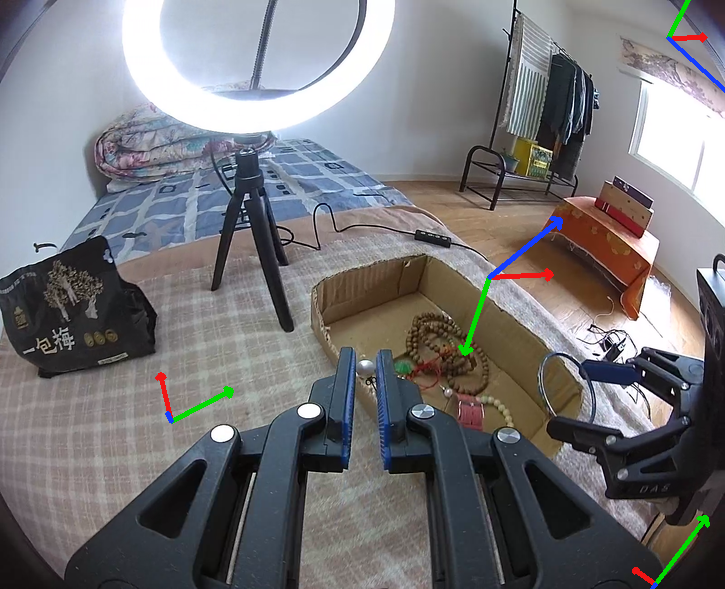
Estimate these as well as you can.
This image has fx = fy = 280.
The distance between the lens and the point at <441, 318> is 334 mm.
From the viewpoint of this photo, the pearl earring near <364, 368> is 120 mm away.
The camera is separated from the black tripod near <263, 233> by 284 mm.
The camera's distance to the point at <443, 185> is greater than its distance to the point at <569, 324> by 1102 mm.
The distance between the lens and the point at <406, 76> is 1401 mm.
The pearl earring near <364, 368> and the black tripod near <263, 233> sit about 217 mm from each other.
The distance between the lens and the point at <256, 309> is 335 mm.
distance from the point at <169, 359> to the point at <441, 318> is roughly 328 mm
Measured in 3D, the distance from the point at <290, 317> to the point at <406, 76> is 1780 mm.
